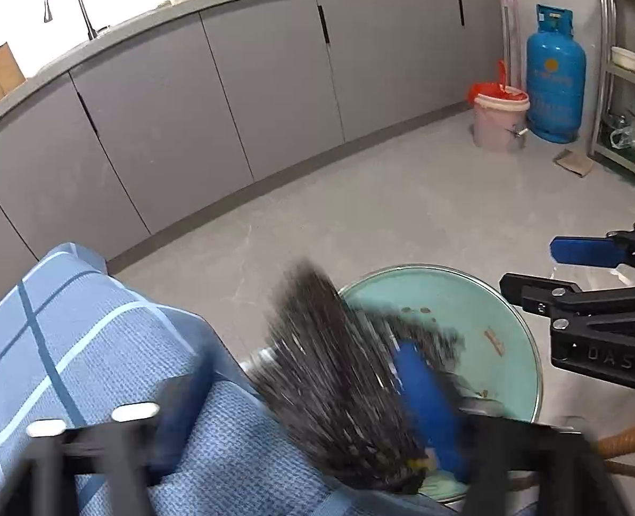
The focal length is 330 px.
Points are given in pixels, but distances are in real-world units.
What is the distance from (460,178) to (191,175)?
947 millimetres

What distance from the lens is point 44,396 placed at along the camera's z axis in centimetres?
16.8

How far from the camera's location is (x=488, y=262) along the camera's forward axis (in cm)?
81.1

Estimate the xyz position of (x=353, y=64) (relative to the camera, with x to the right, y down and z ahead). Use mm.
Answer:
(140, -729, 1087)

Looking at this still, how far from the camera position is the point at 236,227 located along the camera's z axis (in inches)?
44.25

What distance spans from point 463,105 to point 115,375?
1.839 m

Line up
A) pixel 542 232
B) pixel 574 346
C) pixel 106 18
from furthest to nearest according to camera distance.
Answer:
pixel 106 18 > pixel 542 232 > pixel 574 346

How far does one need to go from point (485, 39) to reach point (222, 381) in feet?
6.328

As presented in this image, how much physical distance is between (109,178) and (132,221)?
0.180m

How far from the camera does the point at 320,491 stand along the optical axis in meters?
0.117

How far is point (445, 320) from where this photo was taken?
352 millimetres

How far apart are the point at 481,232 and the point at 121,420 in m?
0.996

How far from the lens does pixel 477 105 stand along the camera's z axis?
1.106 metres

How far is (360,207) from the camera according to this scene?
1078 mm

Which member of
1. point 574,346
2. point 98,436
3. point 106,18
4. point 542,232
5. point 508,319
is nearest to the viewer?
point 98,436

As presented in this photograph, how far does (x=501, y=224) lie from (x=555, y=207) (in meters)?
0.262

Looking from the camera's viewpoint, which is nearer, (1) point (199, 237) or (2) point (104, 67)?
(2) point (104, 67)

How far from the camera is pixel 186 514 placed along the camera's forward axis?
0.364 feet

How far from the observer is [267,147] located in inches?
44.03

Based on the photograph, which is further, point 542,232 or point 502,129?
point 502,129

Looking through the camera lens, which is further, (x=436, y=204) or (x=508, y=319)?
(x=436, y=204)

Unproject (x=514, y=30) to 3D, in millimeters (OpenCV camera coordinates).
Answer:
(1086, -1237, 1221)

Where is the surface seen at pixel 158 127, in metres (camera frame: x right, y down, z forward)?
(-0.488, -0.408, 0.880)
